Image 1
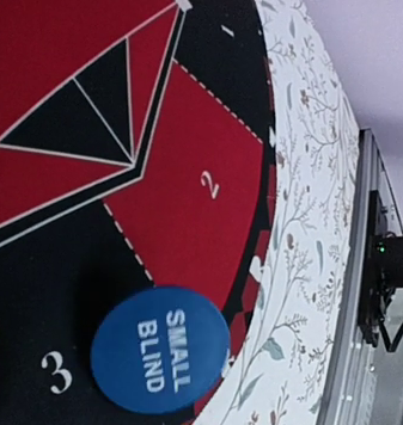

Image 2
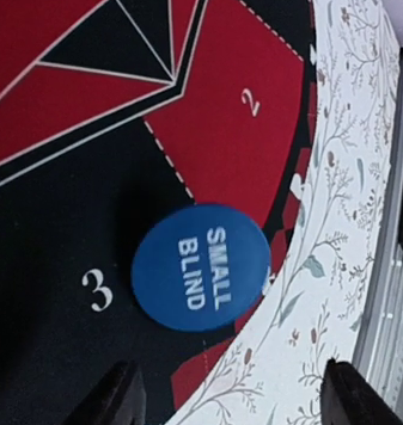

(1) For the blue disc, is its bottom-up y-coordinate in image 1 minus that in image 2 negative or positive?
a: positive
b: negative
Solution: b: negative
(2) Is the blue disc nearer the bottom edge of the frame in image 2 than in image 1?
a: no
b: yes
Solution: a: no
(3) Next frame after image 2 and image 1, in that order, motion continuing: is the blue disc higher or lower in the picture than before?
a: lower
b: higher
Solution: a: lower
